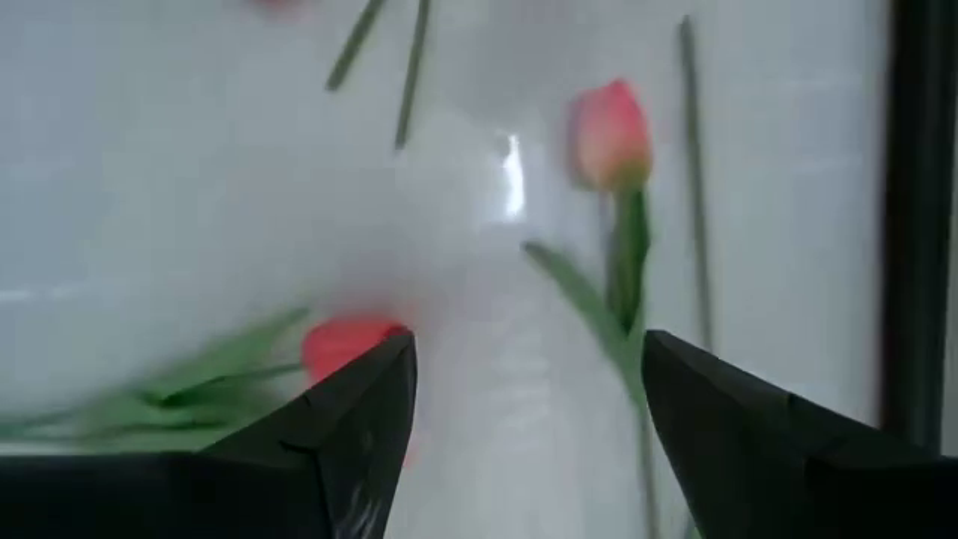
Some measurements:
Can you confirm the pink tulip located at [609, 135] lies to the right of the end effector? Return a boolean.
True
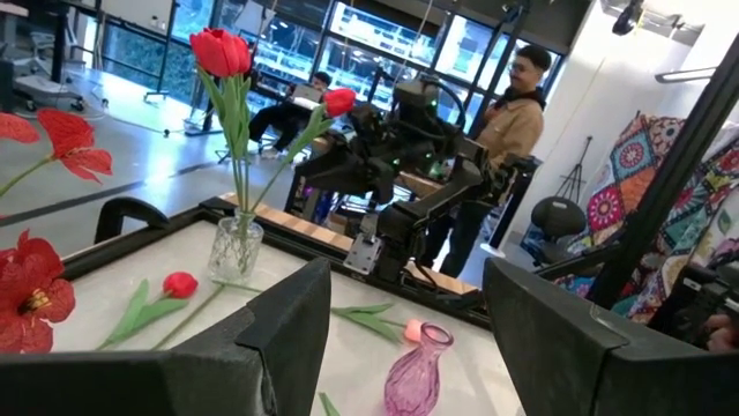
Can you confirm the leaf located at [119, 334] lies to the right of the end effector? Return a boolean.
False
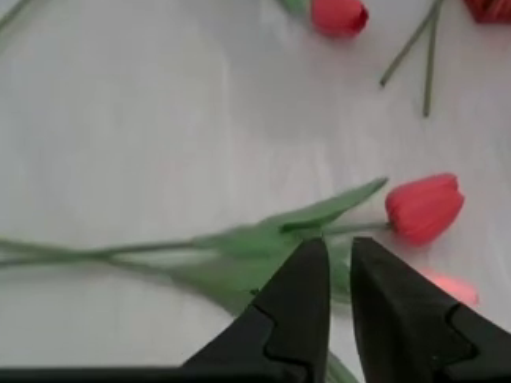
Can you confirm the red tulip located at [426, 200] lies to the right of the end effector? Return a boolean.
True
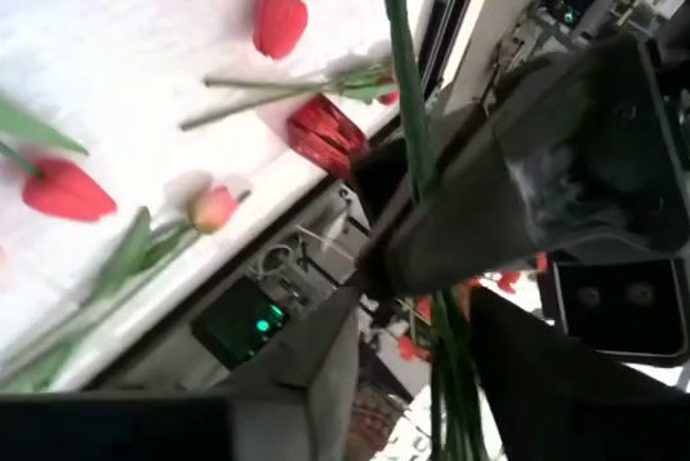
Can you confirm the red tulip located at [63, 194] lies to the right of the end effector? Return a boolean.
False
